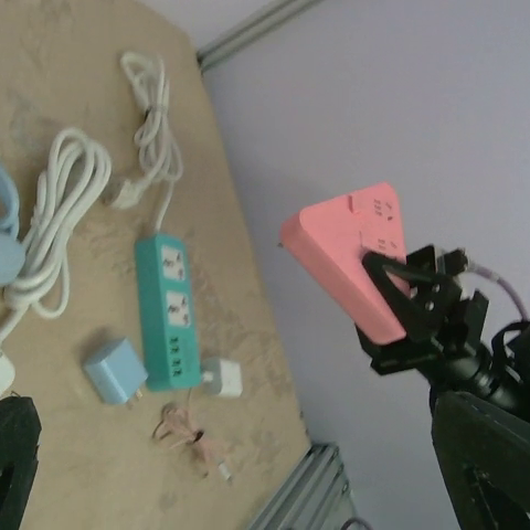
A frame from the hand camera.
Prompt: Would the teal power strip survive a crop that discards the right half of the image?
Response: yes

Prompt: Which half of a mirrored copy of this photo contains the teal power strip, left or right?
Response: right

